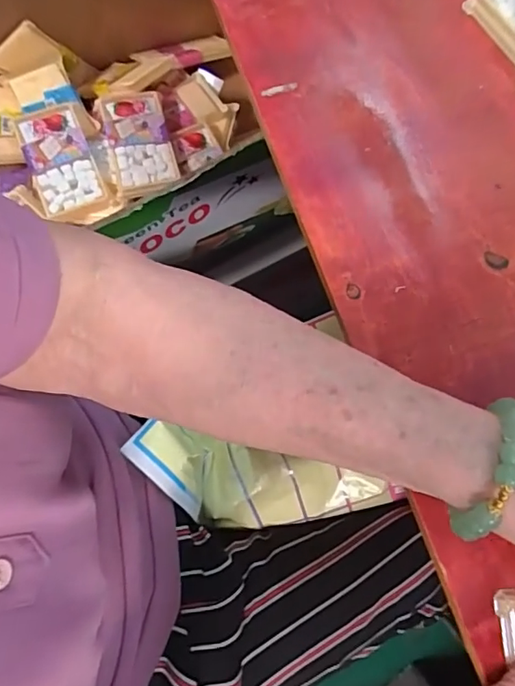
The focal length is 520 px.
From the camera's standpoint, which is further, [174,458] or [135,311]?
[174,458]

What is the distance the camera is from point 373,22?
34.6 centimetres

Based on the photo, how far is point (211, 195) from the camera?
0.52 m

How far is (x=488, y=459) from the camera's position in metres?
0.19

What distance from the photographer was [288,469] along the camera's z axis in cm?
43.8

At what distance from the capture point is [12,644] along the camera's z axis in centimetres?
23.5

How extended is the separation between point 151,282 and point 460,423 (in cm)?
14.2

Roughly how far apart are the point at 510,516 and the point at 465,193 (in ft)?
0.66

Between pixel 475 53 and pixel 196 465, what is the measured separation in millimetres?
359

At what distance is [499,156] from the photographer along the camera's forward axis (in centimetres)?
31.3

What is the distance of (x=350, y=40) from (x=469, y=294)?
19.9 centimetres

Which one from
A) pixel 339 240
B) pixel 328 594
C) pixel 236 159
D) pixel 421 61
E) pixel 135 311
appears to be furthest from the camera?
pixel 236 159

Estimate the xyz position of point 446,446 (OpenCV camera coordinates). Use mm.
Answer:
(74, 40, 196)

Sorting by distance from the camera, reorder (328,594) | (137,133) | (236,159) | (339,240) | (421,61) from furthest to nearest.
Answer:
1. (137,133)
2. (236,159)
3. (328,594)
4. (421,61)
5. (339,240)

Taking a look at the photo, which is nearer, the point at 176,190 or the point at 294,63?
the point at 294,63

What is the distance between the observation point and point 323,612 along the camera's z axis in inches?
16.61

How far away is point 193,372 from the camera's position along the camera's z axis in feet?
0.72

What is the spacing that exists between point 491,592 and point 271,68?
0.33m

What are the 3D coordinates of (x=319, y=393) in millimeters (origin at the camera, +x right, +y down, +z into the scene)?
(26, 20, 210)

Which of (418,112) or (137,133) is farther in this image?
(137,133)

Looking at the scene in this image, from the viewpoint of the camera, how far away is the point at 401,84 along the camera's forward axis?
0.33 metres

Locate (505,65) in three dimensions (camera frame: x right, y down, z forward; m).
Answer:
(0.171, -0.192, 0.330)

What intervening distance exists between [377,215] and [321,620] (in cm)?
32.0
